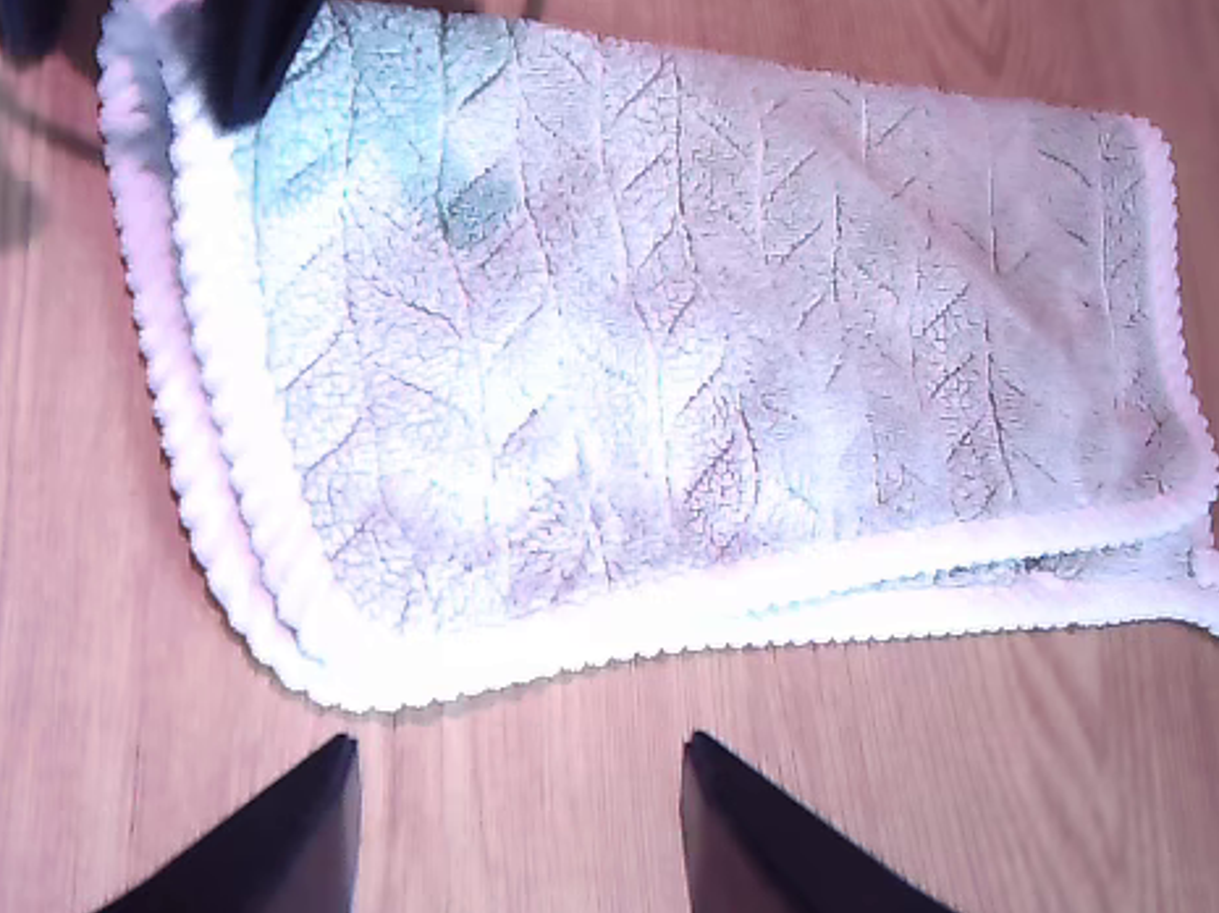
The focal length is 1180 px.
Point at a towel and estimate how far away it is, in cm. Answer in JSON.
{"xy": [570, 347], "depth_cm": 23.9}
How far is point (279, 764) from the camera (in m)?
0.20
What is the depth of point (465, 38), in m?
0.23
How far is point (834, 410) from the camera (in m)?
0.26
